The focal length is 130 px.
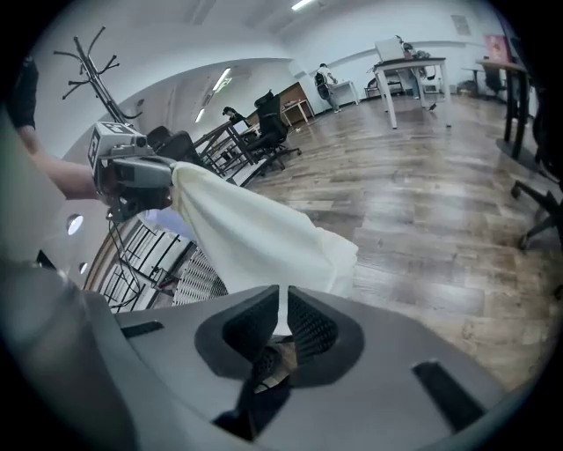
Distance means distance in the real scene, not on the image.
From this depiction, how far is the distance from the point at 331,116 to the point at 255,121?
12.500 ft

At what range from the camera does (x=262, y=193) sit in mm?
1507

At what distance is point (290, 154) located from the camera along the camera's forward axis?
202.7 centimetres

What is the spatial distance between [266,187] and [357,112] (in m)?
2.763

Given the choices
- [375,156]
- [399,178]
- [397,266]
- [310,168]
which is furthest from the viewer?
[310,168]

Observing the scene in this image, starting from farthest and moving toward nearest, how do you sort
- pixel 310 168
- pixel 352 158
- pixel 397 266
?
pixel 310 168 > pixel 352 158 > pixel 397 266

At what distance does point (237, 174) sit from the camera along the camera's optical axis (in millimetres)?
2452

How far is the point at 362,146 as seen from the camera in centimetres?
112.6

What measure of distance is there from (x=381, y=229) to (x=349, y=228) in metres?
0.160

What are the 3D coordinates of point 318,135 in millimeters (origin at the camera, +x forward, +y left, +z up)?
(2069, -630, 1566)

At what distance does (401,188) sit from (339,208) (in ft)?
1.313

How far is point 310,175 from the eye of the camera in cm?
123.0

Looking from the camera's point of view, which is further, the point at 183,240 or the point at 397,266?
the point at 183,240

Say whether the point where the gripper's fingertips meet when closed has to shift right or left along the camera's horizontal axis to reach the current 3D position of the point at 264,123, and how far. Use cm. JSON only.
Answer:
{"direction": "left", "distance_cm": 29.4}

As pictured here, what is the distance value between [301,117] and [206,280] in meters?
5.811

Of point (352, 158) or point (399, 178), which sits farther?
point (352, 158)

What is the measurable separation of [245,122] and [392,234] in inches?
144.35

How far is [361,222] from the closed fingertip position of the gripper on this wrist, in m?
0.682

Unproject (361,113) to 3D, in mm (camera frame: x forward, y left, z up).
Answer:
(2018, -1592, 2256)

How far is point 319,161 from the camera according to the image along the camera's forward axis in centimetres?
133.9

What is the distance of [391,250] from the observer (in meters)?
0.471

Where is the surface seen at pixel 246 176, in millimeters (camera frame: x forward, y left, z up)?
(2155, 629, 796)

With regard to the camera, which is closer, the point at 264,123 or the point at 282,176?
the point at 282,176

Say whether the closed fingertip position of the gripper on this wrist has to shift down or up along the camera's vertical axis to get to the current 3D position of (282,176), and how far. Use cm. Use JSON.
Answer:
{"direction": "up", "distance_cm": 61.6}

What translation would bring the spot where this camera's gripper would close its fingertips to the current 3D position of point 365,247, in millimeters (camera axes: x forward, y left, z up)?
(443, -385, -58)

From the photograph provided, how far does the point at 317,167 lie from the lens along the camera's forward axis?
1274mm

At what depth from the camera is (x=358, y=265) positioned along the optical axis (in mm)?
517
